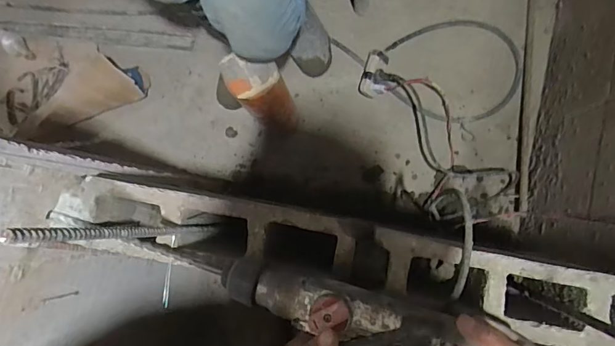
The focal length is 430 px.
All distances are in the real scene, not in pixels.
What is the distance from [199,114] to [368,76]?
0.502m

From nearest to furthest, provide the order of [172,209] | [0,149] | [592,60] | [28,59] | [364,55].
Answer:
1. [0,149]
2. [172,209]
3. [592,60]
4. [364,55]
5. [28,59]

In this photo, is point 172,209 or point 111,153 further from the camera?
point 111,153

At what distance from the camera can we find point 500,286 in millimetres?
505

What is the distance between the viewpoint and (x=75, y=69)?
1.304 meters

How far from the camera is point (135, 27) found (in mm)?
1342

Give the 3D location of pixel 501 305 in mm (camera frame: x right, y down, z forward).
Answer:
(225, 153, 501)

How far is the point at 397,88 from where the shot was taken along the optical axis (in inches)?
45.78

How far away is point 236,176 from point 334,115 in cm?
32.5

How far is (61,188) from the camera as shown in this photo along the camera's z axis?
22.89 inches

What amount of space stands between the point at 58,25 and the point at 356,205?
108.9cm

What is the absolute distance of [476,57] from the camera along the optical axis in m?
1.189

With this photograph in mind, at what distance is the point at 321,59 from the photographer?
117.8 centimetres

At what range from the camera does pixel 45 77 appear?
4.462ft

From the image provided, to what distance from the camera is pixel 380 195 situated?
3.823ft

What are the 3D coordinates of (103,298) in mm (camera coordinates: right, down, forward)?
(-340, 209, 722)

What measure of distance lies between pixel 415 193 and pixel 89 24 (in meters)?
1.114

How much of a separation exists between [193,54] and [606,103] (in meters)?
1.053

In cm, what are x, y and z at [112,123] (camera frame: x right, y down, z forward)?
(-58.4, -14.9, 129.7)

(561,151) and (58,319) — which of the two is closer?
(58,319)

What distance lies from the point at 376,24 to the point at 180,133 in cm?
63.8

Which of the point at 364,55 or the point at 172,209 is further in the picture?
the point at 364,55

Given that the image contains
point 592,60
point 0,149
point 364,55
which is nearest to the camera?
point 0,149
